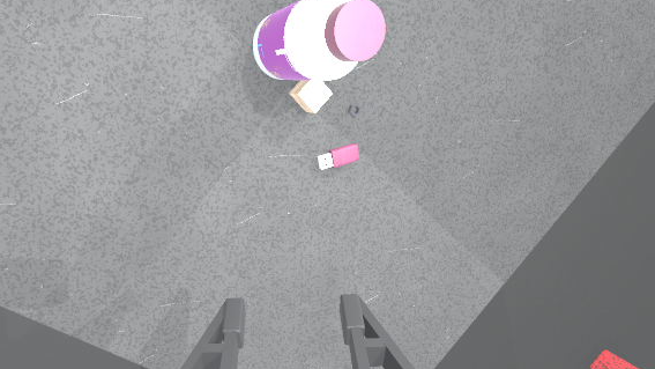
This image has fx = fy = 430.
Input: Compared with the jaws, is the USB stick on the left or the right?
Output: right
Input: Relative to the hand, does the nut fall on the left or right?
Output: right
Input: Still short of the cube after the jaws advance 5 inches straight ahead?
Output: Yep.
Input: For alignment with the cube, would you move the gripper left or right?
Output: right
